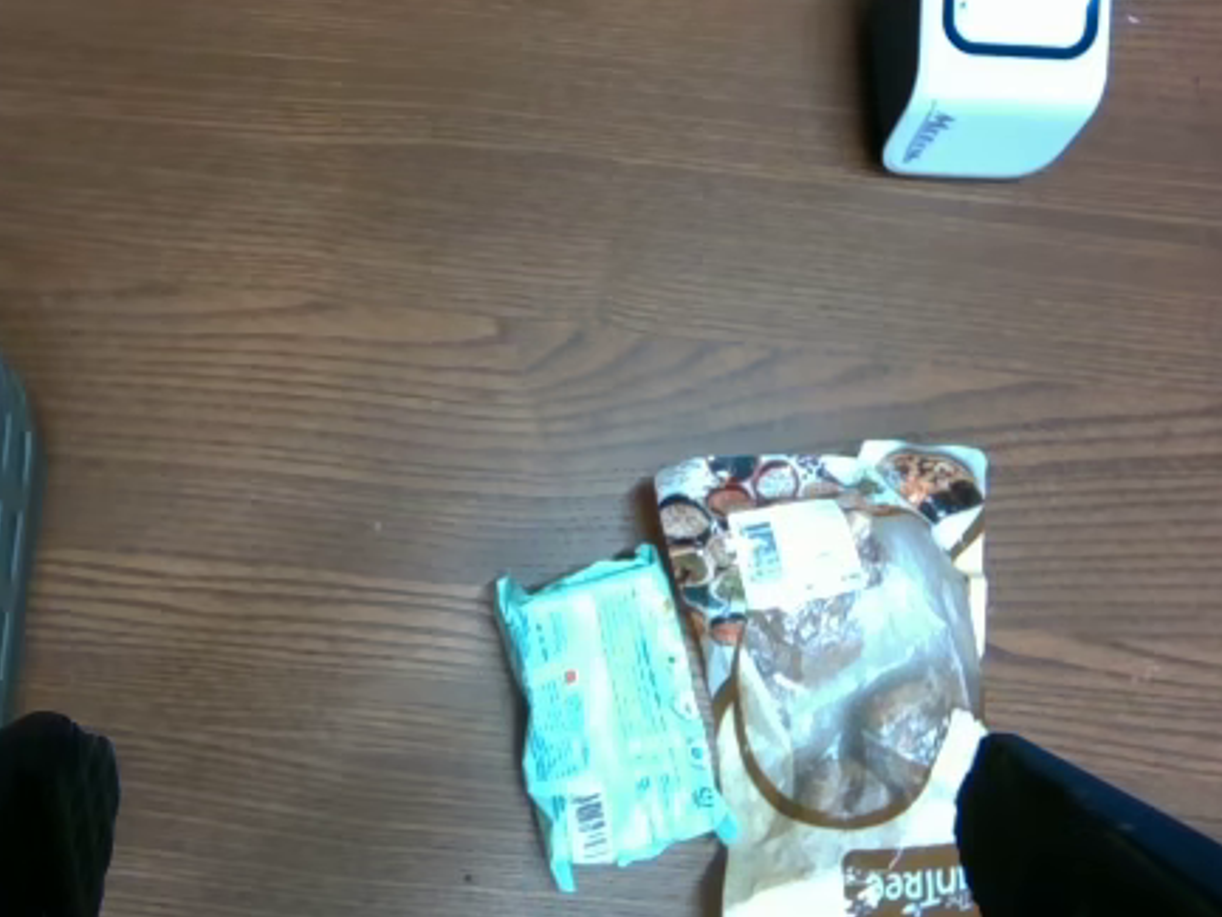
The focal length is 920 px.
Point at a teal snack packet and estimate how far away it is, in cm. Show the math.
Position in the image: (619, 777)
Opposite edges: (571, 576), (641, 858)
Span in pixels = sqrt((641 - 571)^2 + (858 - 576)^2) = 291 px
Actual span: about 11.3 cm
Distance from the camera = focal length * actual span / span in pixels = 920 * 11.3 / 291 = 35.7 cm
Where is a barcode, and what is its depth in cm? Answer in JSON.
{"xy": [763, 565], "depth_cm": 37.2}
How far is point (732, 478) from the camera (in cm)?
38.6
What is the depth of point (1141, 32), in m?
0.50
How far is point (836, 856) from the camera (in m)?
0.35
